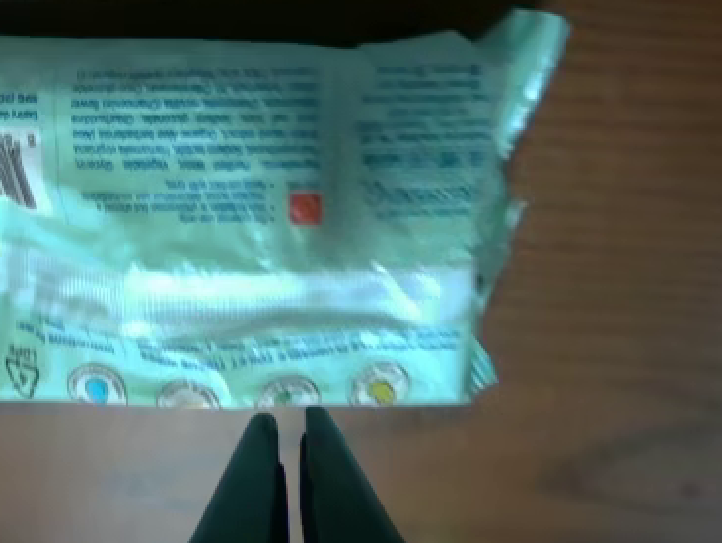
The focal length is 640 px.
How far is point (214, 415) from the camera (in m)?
0.182
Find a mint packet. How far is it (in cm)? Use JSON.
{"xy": [200, 220], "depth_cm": 10.5}
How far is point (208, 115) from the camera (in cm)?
10.1
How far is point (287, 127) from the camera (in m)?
0.101
